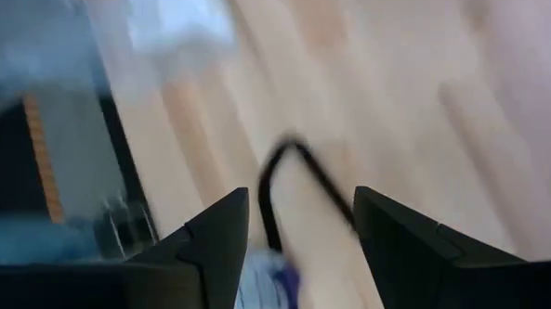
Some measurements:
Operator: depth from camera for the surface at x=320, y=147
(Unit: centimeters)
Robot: 29.9 centimeters
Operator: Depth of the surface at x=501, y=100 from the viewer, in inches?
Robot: 10.0 inches
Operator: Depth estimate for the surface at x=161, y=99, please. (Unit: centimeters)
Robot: 35.8 centimeters
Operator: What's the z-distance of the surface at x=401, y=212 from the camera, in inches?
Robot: 3.2 inches
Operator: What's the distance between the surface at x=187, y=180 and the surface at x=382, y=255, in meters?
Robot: 0.287 meters
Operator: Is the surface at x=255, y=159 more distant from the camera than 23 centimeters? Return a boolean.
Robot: true
